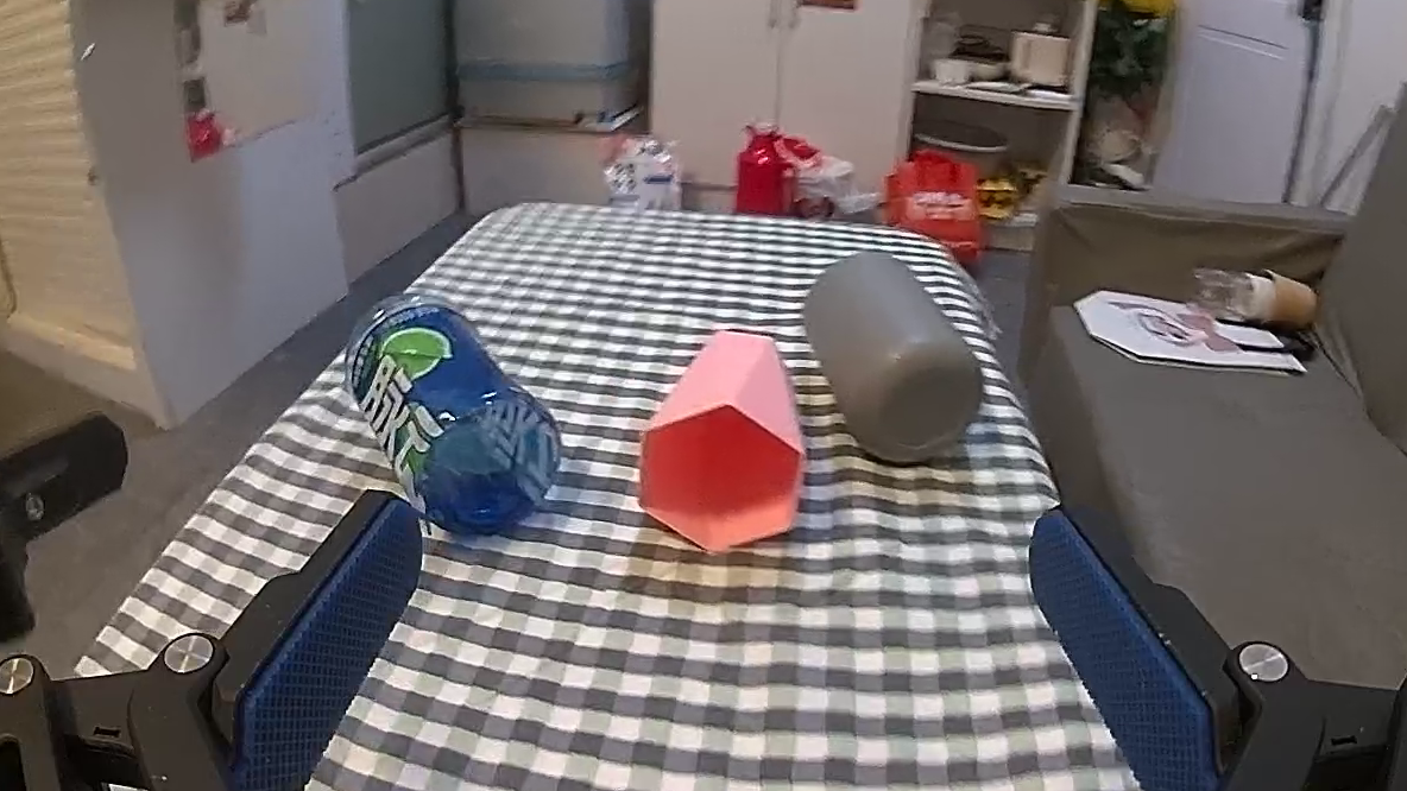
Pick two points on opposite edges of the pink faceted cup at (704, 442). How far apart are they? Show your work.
True span ≈ 6.1 cm
Edge pixels: (641, 442), (803, 442)
Span in pixels = 803 - 641 = 162 px
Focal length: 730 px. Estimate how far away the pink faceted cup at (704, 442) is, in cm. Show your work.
Distance from the camera = focal length · true span / span in pixels = 730 · 6.1 / 162 = 27.5 cm
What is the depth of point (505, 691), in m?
0.21
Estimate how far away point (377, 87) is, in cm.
165.2
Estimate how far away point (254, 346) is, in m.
1.26
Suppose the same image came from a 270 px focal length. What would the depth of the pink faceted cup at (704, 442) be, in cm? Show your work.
Distance from the camera = focal length · true span / span in pixels = 270 · 6.1 / 162 = 10.2 cm
